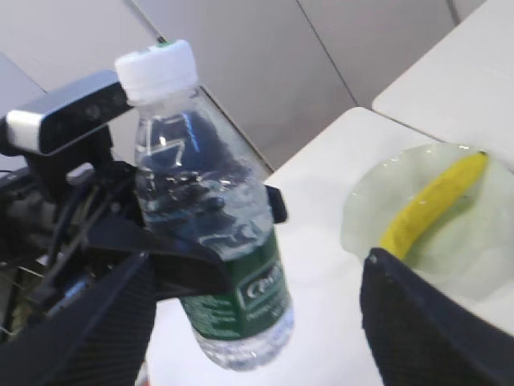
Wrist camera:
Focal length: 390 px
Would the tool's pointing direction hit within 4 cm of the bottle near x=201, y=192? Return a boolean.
true
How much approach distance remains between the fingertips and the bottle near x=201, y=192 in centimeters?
5.8 cm
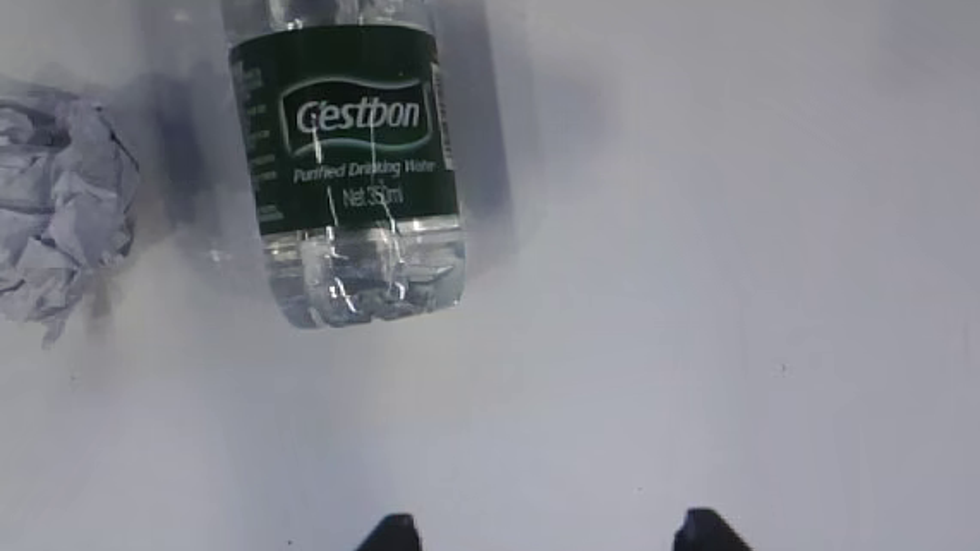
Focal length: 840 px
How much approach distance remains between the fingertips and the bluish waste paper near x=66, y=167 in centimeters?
14.7 cm
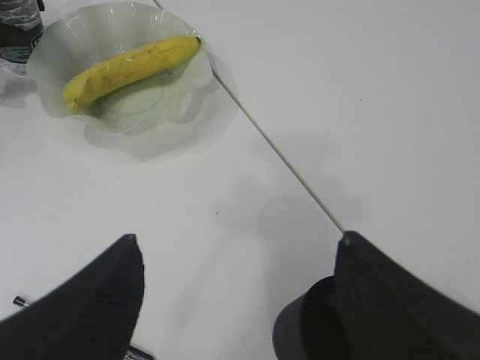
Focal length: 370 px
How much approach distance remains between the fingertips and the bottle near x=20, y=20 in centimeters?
35.1 cm
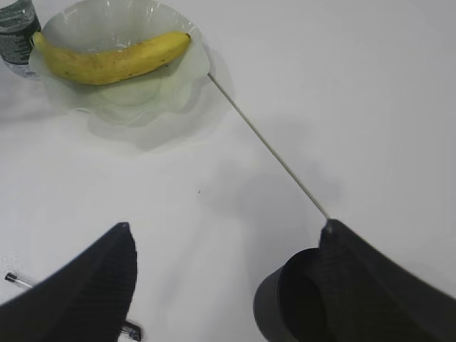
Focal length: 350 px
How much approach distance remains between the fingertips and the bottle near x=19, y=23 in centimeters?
35.2 cm
